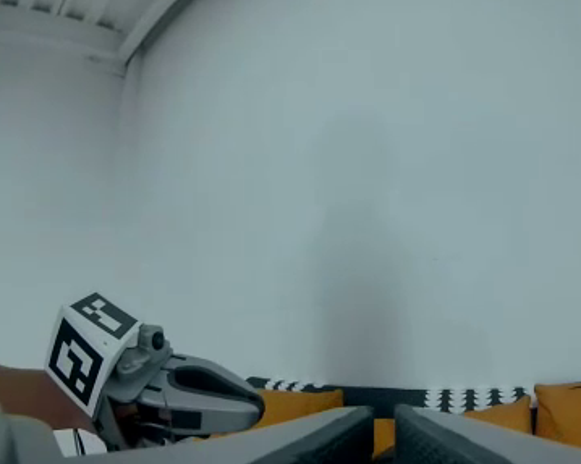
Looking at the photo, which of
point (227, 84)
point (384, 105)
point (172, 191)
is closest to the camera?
point (384, 105)

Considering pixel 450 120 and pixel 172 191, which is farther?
pixel 172 191

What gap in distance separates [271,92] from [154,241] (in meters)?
1.10

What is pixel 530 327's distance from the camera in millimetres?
381

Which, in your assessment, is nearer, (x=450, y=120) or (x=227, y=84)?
(x=450, y=120)

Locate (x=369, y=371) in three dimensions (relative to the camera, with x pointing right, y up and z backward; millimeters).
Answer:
(231, -441, -665)

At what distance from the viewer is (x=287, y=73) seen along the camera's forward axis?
2.940ft

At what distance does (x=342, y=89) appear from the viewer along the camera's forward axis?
29.50 inches

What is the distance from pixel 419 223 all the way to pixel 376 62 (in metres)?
0.53

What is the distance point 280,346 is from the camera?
0.90 metres

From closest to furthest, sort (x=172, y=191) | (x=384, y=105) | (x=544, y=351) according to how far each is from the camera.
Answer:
(x=544, y=351)
(x=384, y=105)
(x=172, y=191)

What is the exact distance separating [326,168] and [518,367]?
818 millimetres

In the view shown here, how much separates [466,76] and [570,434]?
0.91 meters

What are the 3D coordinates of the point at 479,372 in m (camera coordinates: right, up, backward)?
(0.494, -0.376, -0.451)

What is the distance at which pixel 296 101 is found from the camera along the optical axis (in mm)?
859

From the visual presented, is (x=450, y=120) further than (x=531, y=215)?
Yes

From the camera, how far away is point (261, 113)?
96.3 centimetres

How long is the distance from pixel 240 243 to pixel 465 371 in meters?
0.92

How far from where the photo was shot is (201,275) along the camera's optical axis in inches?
47.57

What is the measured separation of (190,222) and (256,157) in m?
0.51

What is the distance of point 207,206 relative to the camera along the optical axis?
3.799 feet

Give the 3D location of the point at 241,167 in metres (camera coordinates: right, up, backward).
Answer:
(-0.194, 0.253, -1.016)

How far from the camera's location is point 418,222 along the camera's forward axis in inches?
23.18
